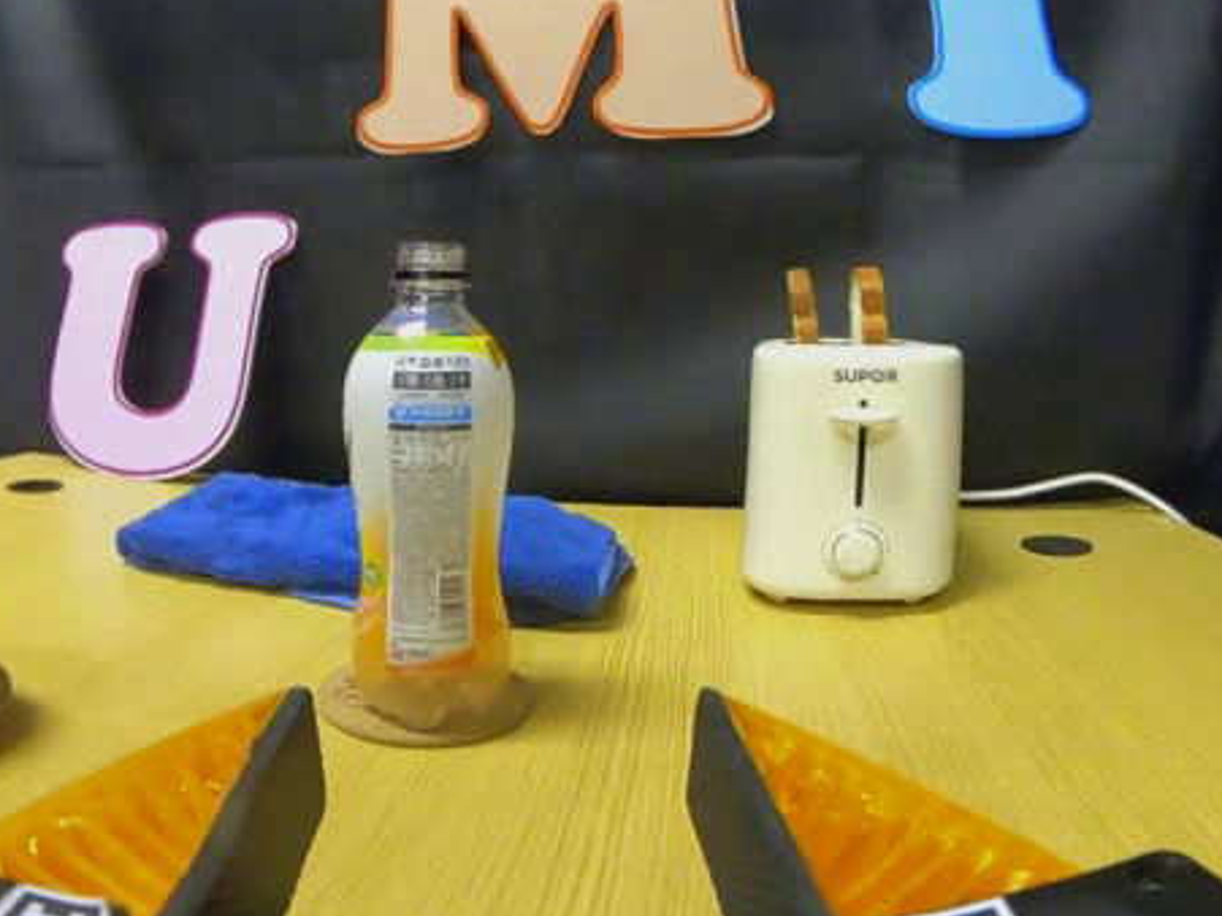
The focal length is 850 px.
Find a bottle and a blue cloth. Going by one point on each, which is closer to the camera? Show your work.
Bottle: pixel (434, 378), depth ~ 30.5 cm
Blue cloth: pixel (253, 527), depth ~ 55.3 cm
Compare the depths: 30.5 < 55.3
Closer: bottle
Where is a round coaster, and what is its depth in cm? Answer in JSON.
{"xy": [350, 711], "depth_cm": 33.6}
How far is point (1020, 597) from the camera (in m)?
0.462
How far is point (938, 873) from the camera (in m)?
0.077
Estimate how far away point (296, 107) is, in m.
0.830
